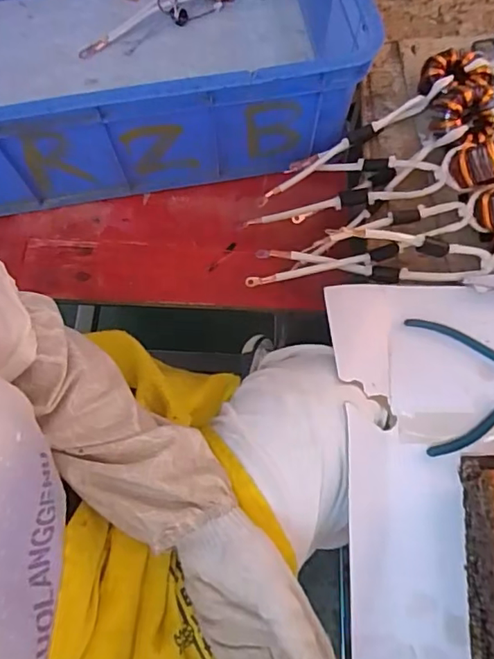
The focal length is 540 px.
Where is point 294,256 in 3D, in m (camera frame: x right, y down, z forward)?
(0.050, -0.083, 0.586)

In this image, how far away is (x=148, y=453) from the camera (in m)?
0.431

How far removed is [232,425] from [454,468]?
20.1cm

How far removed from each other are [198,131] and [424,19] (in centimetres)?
37.9

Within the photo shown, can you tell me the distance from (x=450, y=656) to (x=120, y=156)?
568 mm

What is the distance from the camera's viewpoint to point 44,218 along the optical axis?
0.675 m

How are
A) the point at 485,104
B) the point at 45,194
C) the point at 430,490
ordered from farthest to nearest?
the point at 45,194
the point at 485,104
the point at 430,490

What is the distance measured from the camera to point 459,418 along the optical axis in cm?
53.8

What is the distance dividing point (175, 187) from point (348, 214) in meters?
0.226

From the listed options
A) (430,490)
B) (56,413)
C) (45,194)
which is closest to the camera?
(56,413)

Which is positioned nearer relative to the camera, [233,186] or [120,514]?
[120,514]

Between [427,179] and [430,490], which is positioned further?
[427,179]

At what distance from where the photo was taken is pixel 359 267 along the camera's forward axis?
586mm

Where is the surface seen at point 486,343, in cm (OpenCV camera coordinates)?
(23.5, 0.9, 55.9)

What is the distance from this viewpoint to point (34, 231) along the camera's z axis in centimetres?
67.2

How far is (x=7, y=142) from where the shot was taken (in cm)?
54.1

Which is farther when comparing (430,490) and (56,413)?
(430,490)

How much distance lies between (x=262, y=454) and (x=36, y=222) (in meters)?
0.421

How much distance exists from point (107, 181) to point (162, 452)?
0.374 meters

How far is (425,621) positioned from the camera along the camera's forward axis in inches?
19.62

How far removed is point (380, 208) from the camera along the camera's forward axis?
0.604 metres

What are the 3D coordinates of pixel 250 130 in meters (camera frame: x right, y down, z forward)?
(0.004, -0.241, 0.617)

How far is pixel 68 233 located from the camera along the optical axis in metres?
0.673
